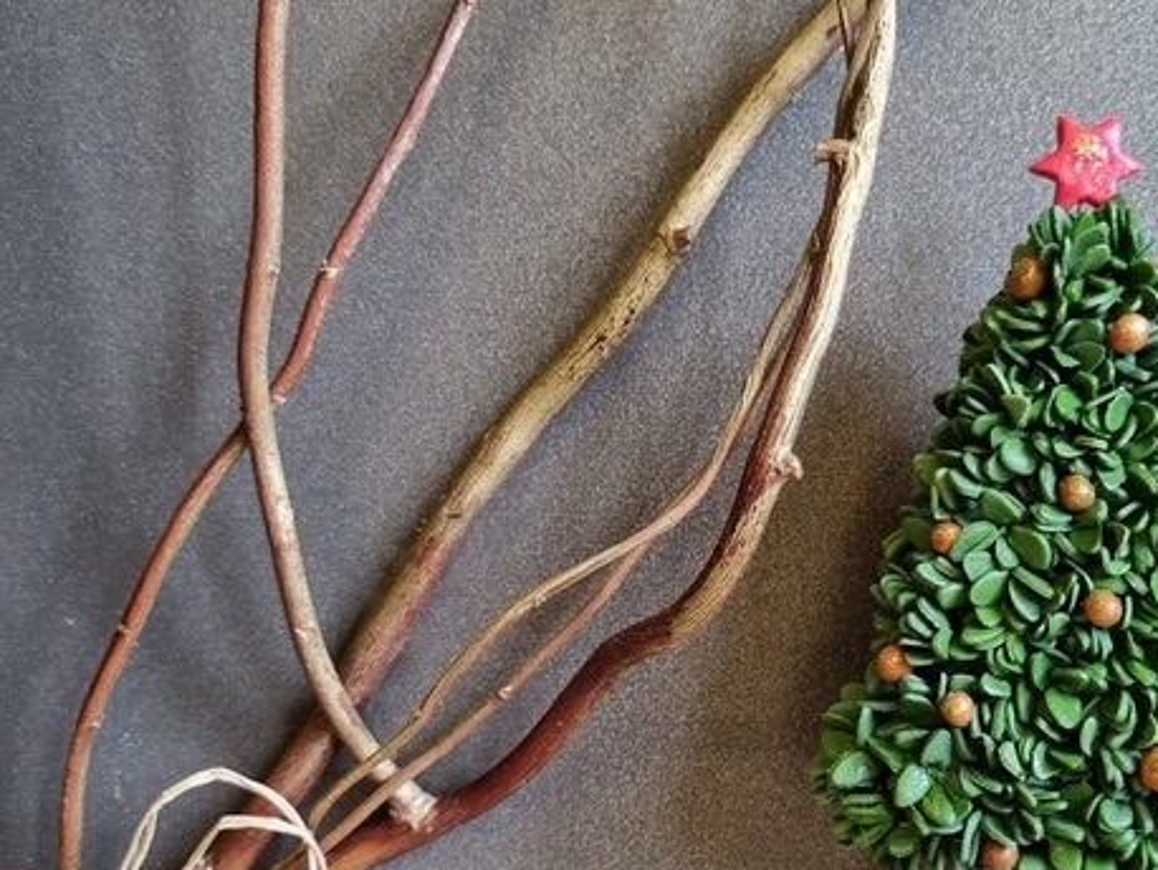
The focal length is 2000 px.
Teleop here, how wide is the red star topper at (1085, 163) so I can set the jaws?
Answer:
1.7 cm
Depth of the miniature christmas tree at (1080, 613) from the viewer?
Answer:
35.4 cm
